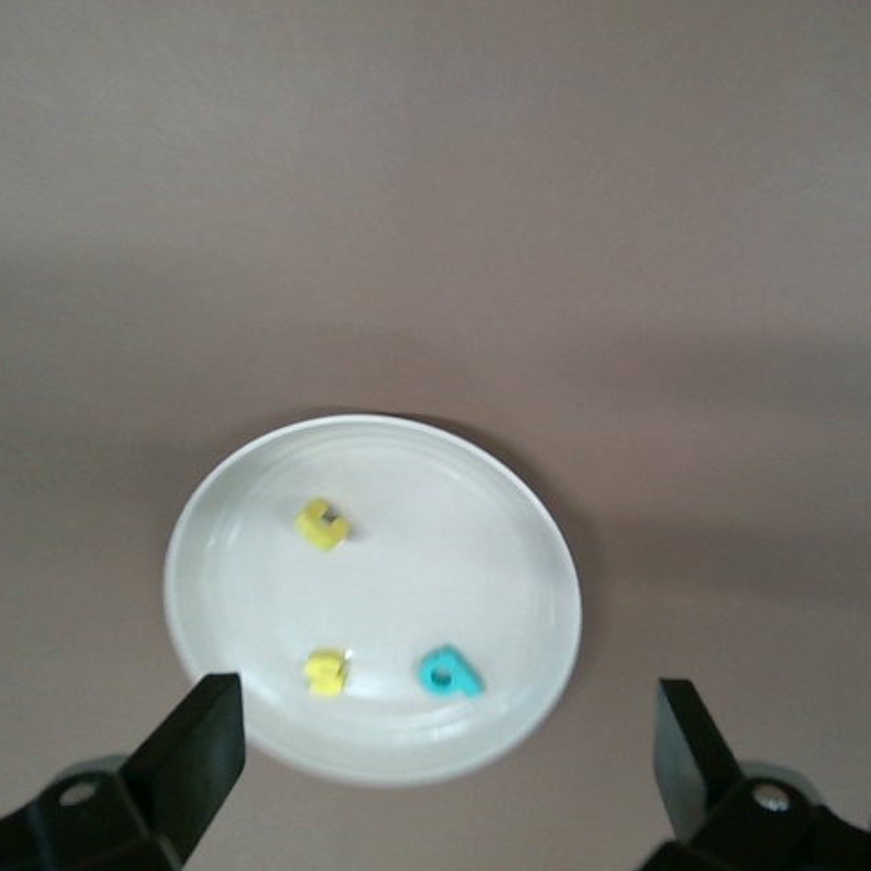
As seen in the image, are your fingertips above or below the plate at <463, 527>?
below

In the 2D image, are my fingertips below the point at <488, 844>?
no

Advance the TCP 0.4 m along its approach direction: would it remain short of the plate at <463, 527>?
no

